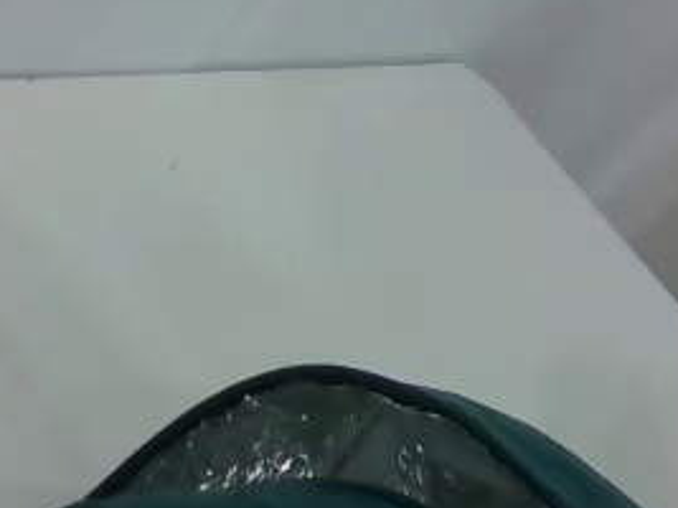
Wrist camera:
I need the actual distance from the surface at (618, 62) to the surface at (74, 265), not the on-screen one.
596 millimeters
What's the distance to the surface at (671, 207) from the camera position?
1543 millimeters
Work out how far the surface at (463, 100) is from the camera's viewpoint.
874 millimeters
